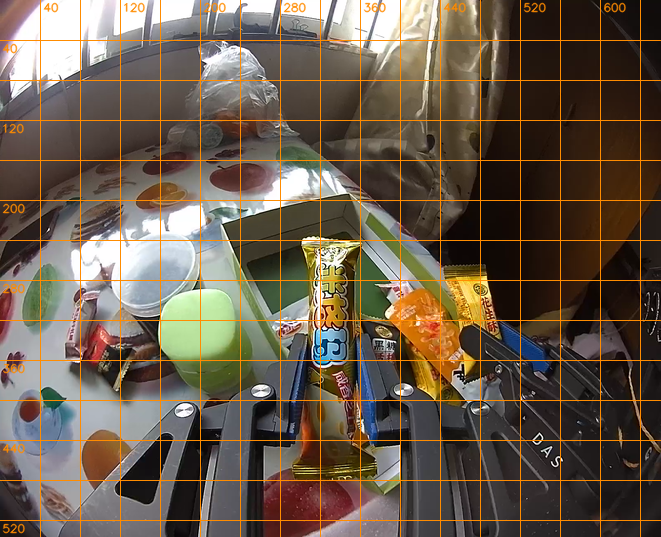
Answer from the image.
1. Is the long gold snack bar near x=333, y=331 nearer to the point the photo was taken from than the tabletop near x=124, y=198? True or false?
True
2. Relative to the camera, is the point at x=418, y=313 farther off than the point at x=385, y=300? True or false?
False
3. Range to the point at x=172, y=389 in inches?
5.9 in
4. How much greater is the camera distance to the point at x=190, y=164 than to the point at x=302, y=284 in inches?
4.2 in
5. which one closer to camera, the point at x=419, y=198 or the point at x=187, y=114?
The point at x=187, y=114
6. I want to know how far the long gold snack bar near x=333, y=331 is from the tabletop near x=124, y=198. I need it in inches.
14.2 in
